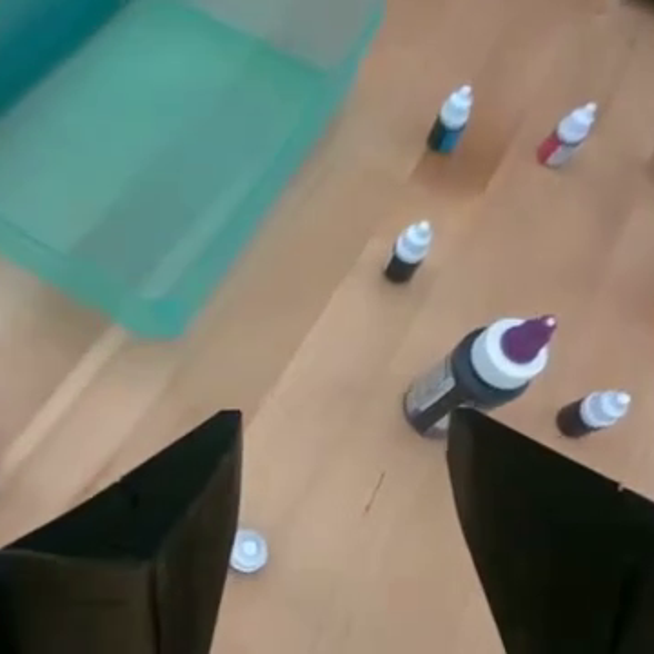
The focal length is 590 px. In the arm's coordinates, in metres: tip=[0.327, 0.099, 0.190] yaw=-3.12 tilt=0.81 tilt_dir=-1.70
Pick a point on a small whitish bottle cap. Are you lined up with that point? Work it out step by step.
Small whitish bottle cap: pixel (247, 553)
Going straight down, the gripper lands at: (236, 542)
Gap right in the picture ≈ 0.006 m
Gap up in the picture ≈ -0.005 m
Picture right, in the arm's axes = (cos(yaw), sin(yaw)) = (cos(-3.12), sin(-3.12)) = (-1.000, -0.022)
Picture up, in the arm's axes = (-sin(yaw), cos(yaw)) = (0.022, -1.000)
Move = gap right * picture right + gap up * picture up = 0.006 * (-1.000, -0.022) + (-0.005) * (0.022, -1.000) = (-0.006, 0.005) m
Target = tip + move = (0.327, 0.099) + (-0.006, 0.005) = (0.321, 0.104) m
Distance to move = sqrt((-0.006)^2 + 0.005^2) = 0.008 m
Lined up (within 0.02 m)? 0.008 < 0.02, so yes
